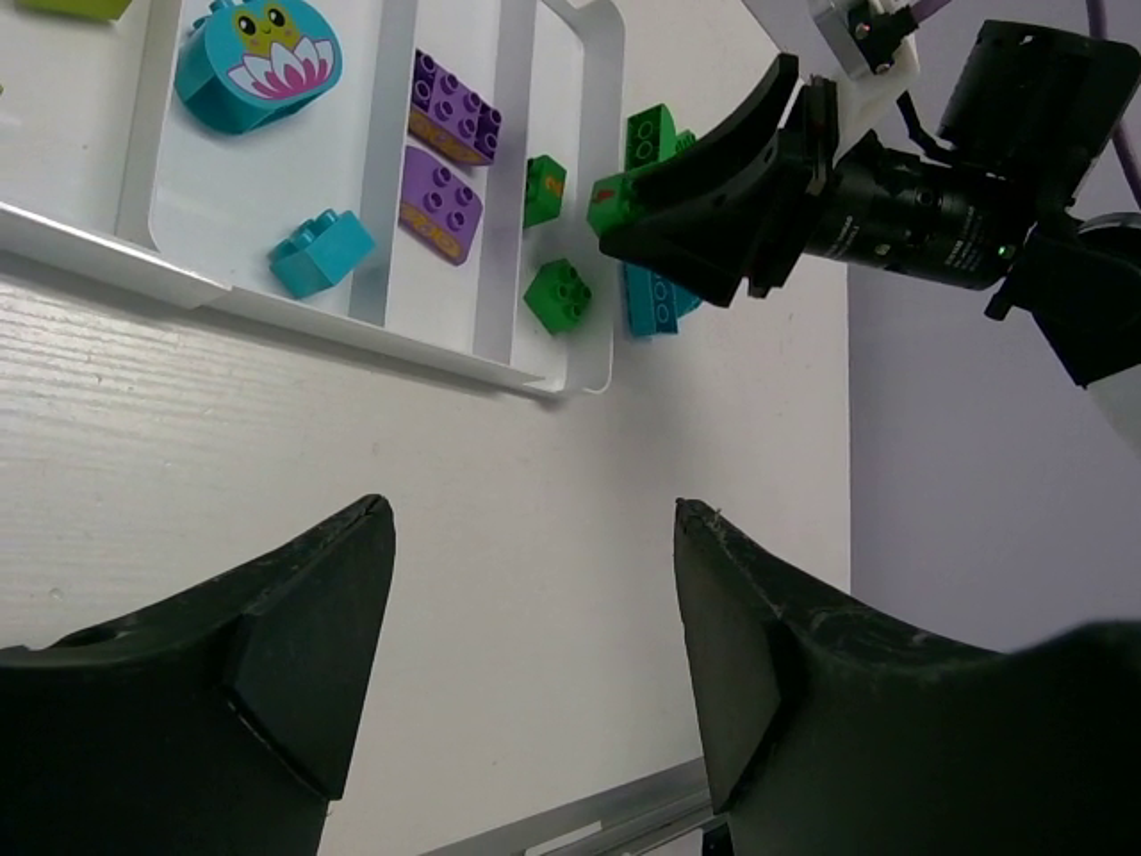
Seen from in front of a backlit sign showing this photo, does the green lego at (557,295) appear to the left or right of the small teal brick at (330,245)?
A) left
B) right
B)
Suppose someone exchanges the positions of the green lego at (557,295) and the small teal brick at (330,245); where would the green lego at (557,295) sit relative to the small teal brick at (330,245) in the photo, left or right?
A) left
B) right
A)
